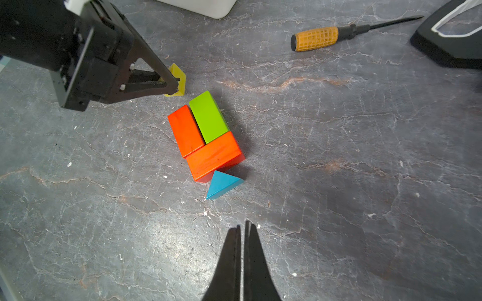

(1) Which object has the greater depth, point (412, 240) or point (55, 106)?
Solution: point (55, 106)
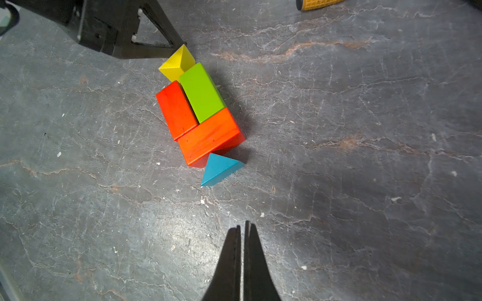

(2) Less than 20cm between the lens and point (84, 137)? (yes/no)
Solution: no
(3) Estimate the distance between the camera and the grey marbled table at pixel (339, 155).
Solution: 16.0cm
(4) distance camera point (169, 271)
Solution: 17.6cm
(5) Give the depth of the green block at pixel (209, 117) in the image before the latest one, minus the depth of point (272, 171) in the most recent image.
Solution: 3.2cm
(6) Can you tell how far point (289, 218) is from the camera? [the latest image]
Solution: 15.9cm
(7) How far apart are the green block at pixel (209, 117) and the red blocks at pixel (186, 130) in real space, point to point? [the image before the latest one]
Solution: 3.1cm
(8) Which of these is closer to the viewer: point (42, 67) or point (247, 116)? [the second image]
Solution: point (247, 116)
